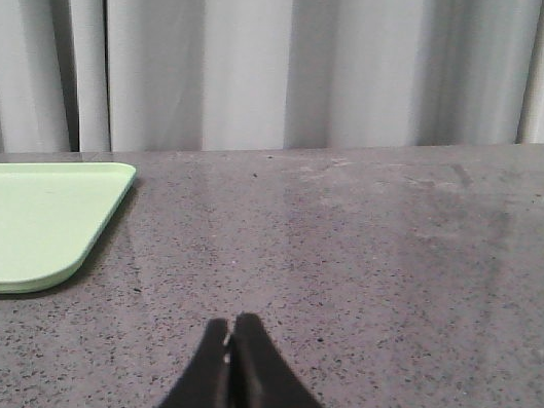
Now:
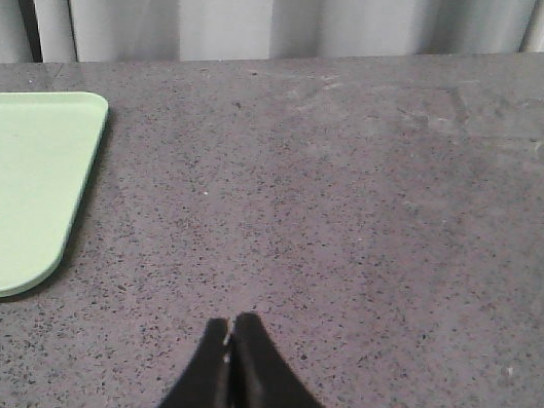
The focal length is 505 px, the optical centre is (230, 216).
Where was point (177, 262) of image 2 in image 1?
[193, 273]
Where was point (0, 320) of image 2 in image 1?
[15, 311]
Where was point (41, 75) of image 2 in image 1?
[77, 159]
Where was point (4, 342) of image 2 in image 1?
[16, 327]
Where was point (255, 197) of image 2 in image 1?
[270, 231]
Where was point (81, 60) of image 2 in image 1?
[114, 150]
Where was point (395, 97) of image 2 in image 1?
[402, 170]
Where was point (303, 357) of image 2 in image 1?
[320, 340]
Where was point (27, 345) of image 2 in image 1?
[38, 329]
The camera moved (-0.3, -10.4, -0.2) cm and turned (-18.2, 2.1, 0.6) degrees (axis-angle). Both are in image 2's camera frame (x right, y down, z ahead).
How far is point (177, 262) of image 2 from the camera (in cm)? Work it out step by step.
Same point in image 1: (193, 273)
Lens distortion: small
With the camera's turn undone = (193, 273) rotated by (18.2, -2.1, -0.6) degrees = (173, 111)
Shift in y = 111 - 262 = -151 px
Pixels from centre = 111 - 216 = -105 px
Depth = (focal length × move down - pixels from centre × move ahead) / shift = (505 × (-10.4) - (-105) × (-0.2)) / (-151) = (-5252 - 21) / (-151) = -5273 / (-151) = 34.9 cm
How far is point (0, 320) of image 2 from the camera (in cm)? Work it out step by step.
Same point in image 1: (15, 311)
Lens distortion: small
With the camera's turn undone = (15, 311) rotated by (18.2, -2.1, -0.6) degrees = (-5, 152)
Shift in y = 152 - 320 = -168 px
Pixels from centre = 152 - 216 = -64 px
Depth = (focal length × move down - pixels from centre × move ahead) / shift = (505 × (-10.4) - (-64) × (-0.2)) / (-168) = (-5252 - 12.8) / (-168) = -5264.8 / (-168) = 31.3 cm
